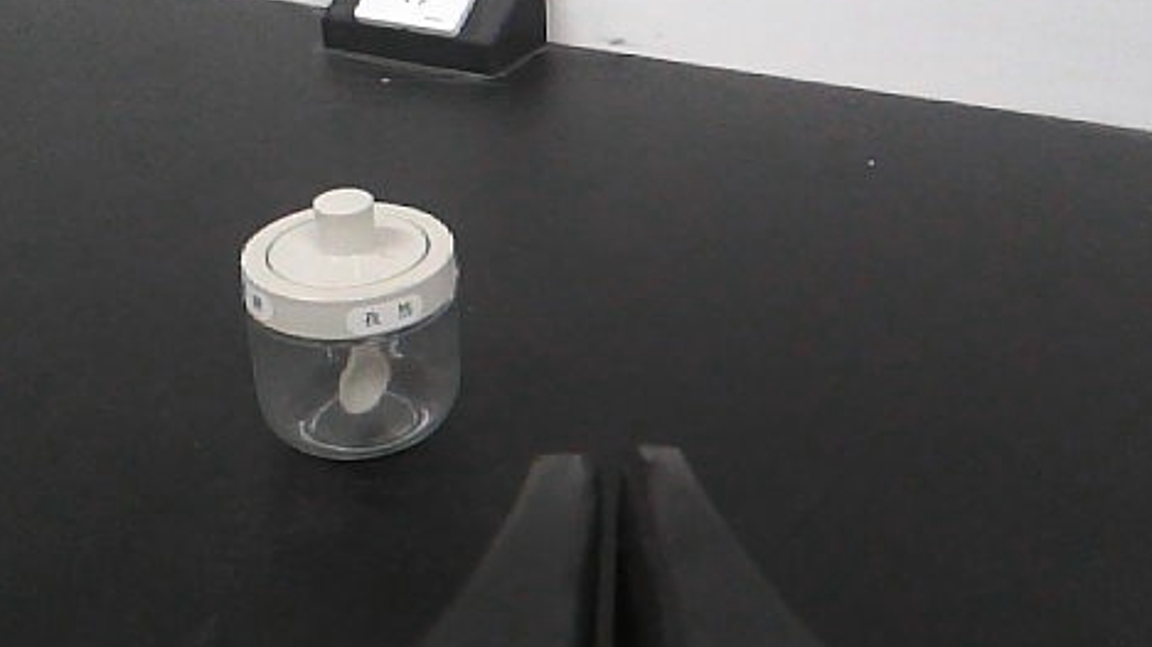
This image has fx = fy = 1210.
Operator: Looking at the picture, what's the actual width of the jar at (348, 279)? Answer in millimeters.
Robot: 77 mm
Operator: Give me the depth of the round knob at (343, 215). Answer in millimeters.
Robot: 445 mm
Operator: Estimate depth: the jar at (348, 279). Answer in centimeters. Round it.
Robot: 44 cm
